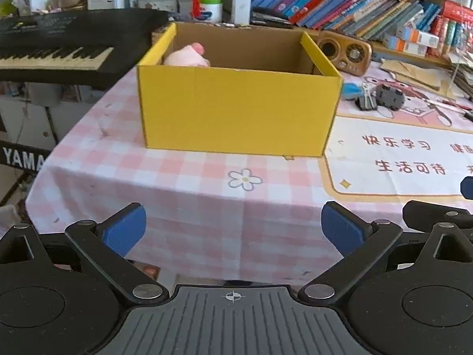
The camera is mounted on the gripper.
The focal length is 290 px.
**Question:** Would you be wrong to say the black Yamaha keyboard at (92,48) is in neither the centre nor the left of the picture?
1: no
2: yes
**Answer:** 2

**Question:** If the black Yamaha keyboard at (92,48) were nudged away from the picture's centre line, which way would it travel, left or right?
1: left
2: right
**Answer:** 1

